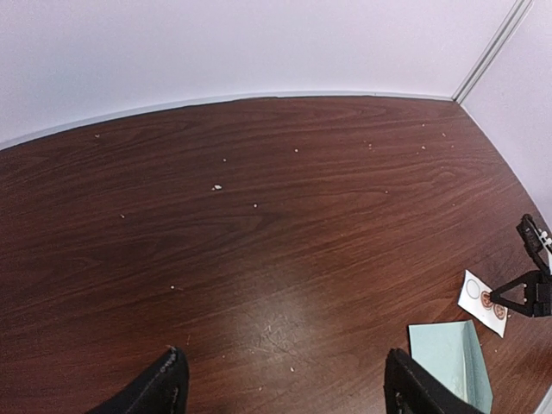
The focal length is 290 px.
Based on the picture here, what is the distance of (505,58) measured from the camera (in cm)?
56.9

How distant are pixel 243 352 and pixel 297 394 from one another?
0.234 feet

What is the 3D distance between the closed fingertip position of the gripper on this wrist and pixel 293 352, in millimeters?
211

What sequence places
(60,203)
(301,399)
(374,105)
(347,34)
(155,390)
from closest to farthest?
1. (155,390)
2. (301,399)
3. (60,203)
4. (347,34)
5. (374,105)

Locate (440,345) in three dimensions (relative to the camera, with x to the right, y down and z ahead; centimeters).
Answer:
(20.5, 16.9, 31.7)

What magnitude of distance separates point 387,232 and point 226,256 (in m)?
0.224

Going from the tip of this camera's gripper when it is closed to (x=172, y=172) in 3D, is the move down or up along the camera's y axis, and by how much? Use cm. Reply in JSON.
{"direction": "up", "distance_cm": 11.1}

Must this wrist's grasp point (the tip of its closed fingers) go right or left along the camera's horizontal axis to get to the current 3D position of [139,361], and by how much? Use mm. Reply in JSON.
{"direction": "left", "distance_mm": 145}

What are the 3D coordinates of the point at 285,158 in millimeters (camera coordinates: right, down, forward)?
(2, -85, 423)

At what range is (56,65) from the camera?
0.957ft

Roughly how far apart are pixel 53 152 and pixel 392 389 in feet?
1.601

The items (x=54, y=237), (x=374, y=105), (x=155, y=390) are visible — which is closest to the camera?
(x=155, y=390)

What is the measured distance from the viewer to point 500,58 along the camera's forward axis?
0.584 meters

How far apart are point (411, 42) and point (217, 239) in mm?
572

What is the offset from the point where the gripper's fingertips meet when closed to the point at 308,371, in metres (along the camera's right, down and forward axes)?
(0.025, 0.110, 0.182)

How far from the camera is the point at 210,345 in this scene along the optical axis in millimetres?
269

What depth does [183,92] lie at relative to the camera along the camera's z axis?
442 mm

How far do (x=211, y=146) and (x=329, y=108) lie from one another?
24.4cm

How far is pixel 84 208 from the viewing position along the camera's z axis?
12.16 inches

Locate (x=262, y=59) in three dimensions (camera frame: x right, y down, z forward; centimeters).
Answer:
(-3.6, -26.9, 44.9)

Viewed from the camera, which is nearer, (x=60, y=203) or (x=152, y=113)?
(x=60, y=203)

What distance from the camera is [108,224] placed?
0.307 meters

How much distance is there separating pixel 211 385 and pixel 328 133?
41.0 centimetres

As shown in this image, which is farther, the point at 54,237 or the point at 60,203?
the point at 60,203

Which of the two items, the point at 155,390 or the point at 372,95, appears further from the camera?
the point at 372,95

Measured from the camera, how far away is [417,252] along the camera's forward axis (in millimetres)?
388

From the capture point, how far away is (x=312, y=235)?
363 mm
